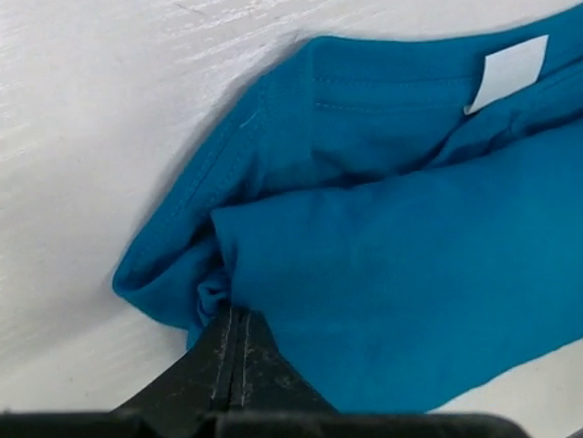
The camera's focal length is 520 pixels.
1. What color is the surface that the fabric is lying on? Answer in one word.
White
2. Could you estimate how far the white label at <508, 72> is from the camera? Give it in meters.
0.182
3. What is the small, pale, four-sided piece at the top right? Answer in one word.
Label
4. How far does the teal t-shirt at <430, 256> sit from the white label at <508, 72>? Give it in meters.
0.072
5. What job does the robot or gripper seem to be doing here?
Handling or folding a garment
